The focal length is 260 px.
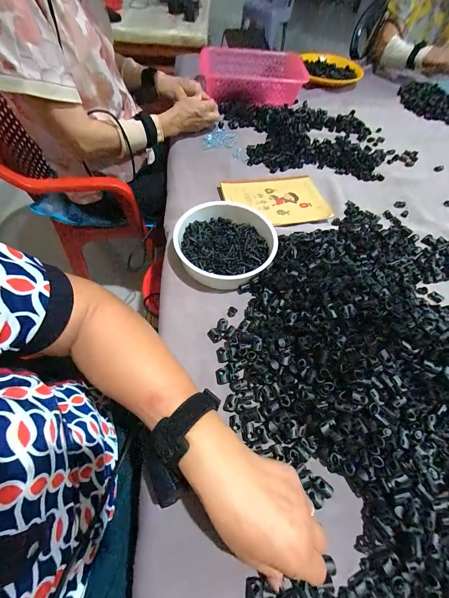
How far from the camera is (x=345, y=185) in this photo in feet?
1.967

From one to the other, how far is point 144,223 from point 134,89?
36.5 cm

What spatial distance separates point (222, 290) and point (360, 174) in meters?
0.476

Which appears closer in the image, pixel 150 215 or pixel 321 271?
pixel 321 271

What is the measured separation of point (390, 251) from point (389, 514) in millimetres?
382

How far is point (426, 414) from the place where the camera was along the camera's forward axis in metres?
0.317

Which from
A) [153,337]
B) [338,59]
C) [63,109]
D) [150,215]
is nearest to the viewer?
[153,337]

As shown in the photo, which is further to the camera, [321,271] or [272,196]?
[272,196]

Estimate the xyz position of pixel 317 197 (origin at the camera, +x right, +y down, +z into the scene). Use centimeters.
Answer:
(19.6, -21.4, 54.3)

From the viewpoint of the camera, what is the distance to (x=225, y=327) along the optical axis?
372 mm

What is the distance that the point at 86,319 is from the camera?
0.242m

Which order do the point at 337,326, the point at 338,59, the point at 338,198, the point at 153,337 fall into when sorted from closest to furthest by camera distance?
the point at 153,337 < the point at 337,326 < the point at 338,198 < the point at 338,59

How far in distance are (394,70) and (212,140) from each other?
81.1 centimetres

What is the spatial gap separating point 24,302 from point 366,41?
1.521m

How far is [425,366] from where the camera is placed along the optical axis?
0.318m

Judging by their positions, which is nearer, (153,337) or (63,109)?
(153,337)

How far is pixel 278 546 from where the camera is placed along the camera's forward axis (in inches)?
7.73

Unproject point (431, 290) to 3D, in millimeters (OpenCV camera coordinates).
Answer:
(347, -14, 431)

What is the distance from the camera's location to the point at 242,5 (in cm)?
158.9

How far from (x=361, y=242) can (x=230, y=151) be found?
391 millimetres

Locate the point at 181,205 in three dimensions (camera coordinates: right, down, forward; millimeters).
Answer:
(-90, -194, 536)

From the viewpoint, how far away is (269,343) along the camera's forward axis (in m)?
0.349

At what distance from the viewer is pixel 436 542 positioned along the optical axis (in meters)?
0.251
